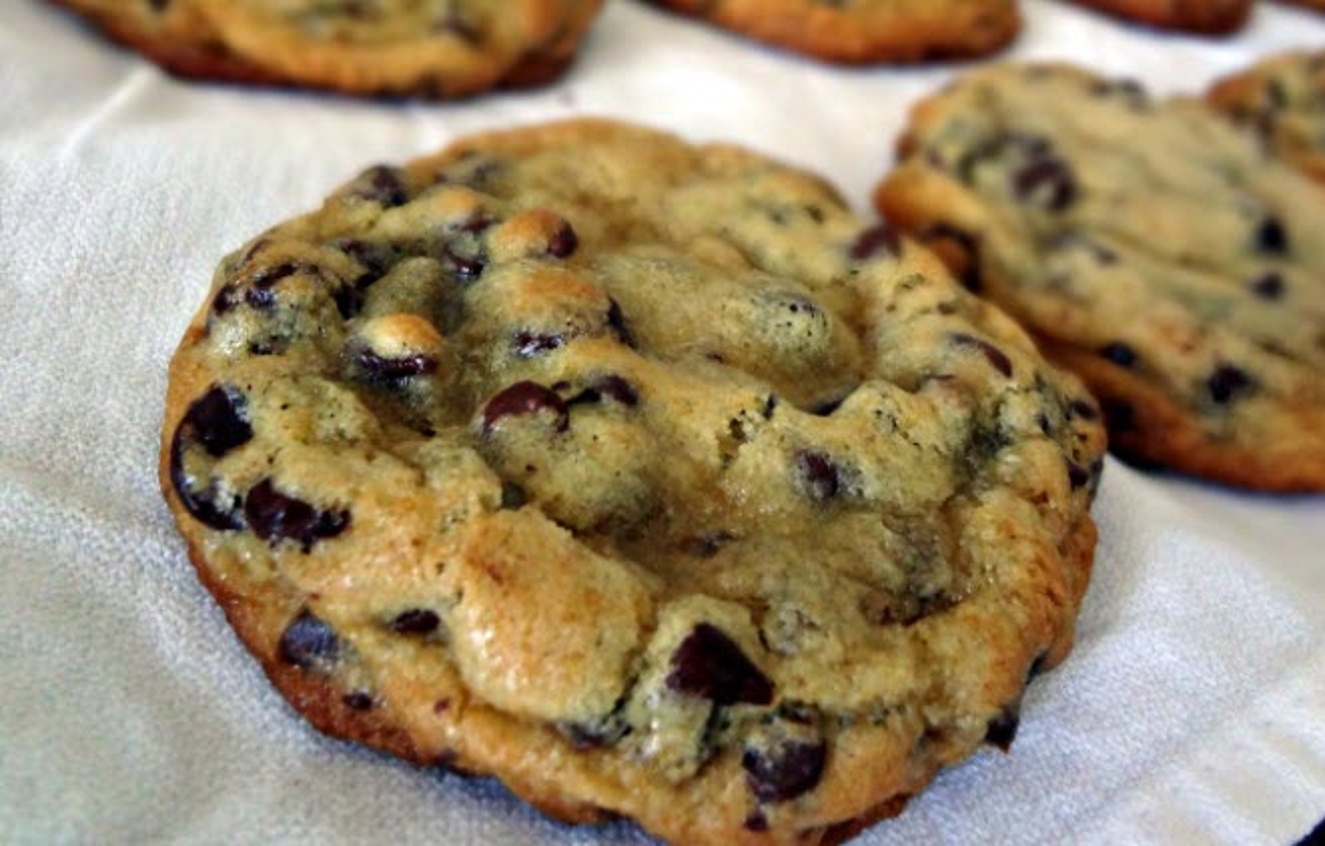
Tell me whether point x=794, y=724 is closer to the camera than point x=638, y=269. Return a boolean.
true
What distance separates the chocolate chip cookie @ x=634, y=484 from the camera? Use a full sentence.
The distance from the camera to the chocolate chip cookie @ x=634, y=484 is 0.191 m.
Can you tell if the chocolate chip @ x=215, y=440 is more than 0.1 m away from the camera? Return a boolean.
true
